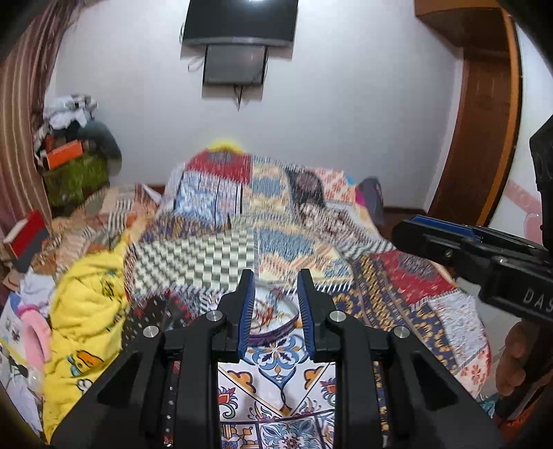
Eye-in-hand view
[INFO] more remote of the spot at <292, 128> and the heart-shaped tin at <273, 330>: the spot at <292, 128>
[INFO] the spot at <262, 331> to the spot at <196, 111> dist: 145.2 centimetres
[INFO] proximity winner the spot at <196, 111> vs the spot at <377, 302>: the spot at <377, 302>
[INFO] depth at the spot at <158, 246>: 39.3 centimetres
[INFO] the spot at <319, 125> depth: 142.0 centimetres
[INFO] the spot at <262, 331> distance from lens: 25.2 centimetres
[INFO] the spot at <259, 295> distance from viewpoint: 30.9 centimetres
